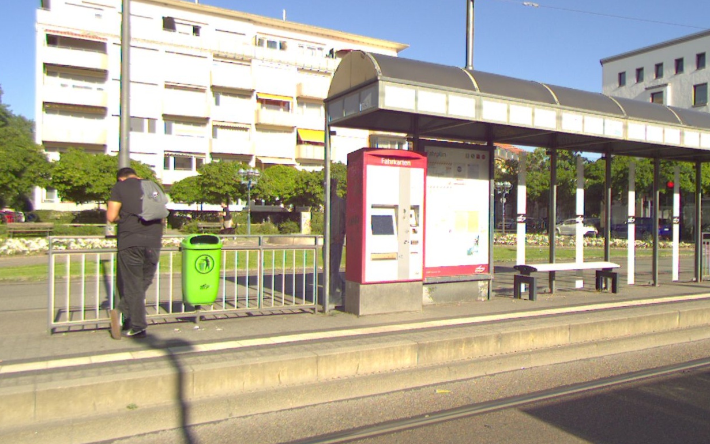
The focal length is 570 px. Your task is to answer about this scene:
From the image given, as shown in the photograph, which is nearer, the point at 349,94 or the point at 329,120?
the point at 349,94

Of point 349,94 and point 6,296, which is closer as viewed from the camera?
point 349,94

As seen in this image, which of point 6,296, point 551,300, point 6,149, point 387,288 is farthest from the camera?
point 6,149

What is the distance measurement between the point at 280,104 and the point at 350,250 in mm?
48514

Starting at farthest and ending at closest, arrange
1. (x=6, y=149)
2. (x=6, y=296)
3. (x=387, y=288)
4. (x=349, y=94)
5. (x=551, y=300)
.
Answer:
(x=6, y=149), (x=6, y=296), (x=551, y=300), (x=387, y=288), (x=349, y=94)

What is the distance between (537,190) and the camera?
53.6 meters

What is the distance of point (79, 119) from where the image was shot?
45.7 meters

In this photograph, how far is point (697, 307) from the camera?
7255 mm

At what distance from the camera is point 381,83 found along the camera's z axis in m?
5.80

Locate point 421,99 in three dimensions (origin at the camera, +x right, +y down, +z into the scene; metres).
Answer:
(0.73, -1.29, 6.12)

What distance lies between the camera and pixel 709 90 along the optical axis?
160 ft

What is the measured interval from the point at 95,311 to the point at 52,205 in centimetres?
4112

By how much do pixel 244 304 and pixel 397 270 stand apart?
204 cm

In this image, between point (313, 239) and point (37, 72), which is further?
point (37, 72)

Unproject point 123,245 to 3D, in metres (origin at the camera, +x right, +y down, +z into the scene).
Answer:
(-2.14, 0.21, 5.45)

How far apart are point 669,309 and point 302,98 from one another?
49540 millimetres

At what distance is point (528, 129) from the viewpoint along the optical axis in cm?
739

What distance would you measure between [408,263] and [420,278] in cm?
66

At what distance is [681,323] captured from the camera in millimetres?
7015

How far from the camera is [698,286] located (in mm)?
9146

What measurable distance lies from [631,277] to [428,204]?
5.60 metres

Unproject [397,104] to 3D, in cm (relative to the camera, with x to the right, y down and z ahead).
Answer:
(45, -119, 595)

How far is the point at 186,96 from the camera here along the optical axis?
49.7 metres
